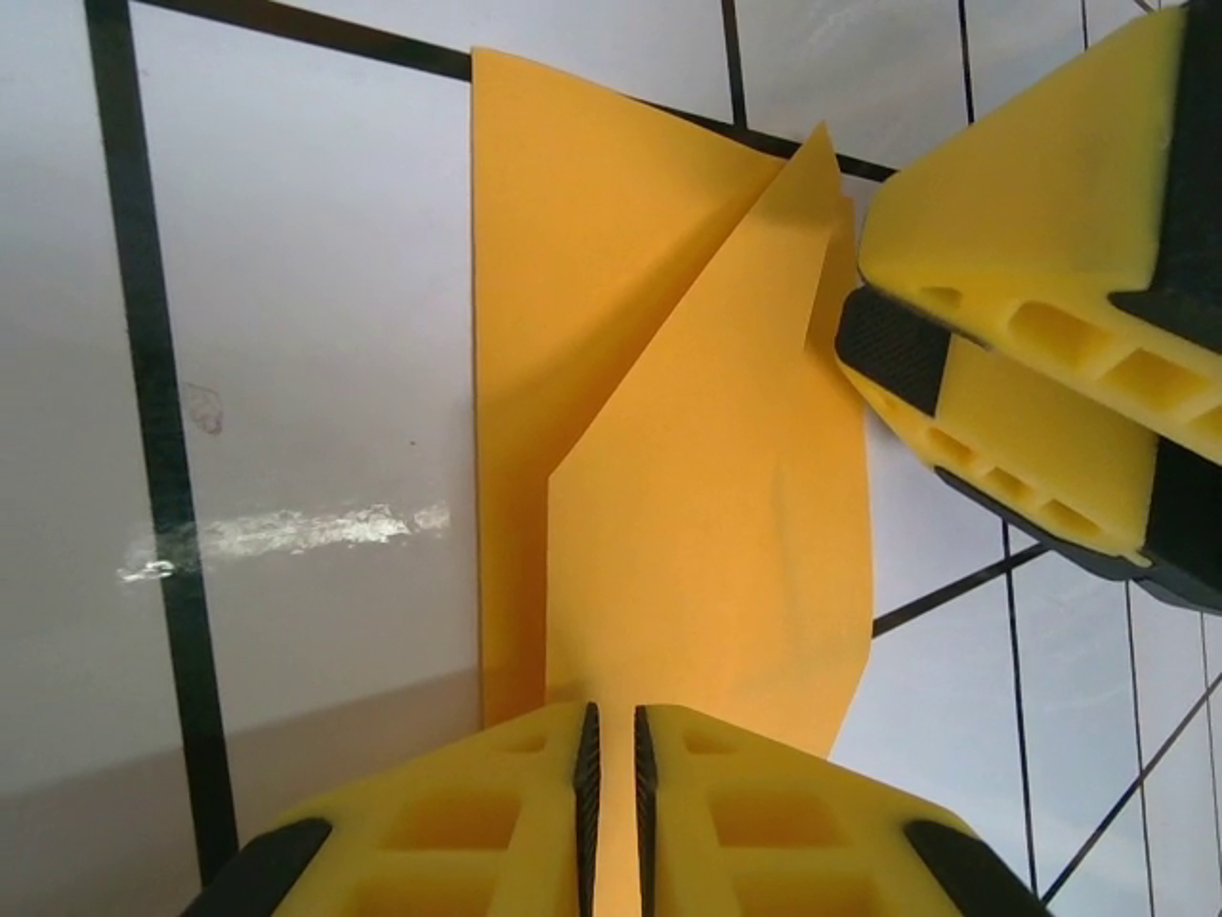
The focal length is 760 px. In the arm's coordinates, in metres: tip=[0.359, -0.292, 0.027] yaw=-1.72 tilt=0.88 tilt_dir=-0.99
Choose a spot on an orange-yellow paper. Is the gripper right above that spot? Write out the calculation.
Orange-yellow paper: at (711, 530)
Going straight down, the gripper lands at: (538, 712)
Offset right in the picture ≈ 0.029 m
Offset up in the picture ≈ 0.026 m
Picture right, in the arm's axes = (cos(yaw), sin(yaw)) = (cos(-1.72), sin(-1.72)) = (-0.149, -0.989)
Picture up, in the arm's axes = (-sin(yaw), cos(yaw)) = (0.989, -0.149)
Move = offset right · picture right + offset up · picture up = 0.029 · (-0.149, -0.989) + 0.026 · (0.989, -0.149) = (0.021, -0.033) m
Target = tip + move = (0.359, -0.292) + (0.021, -0.033) = (0.380, -0.325) m
Distance to move = √(0.021² + (-0.033)²) = 0.039 m
Lined up (within 0.02 m)? 0.039 ≥ 0.02, so no
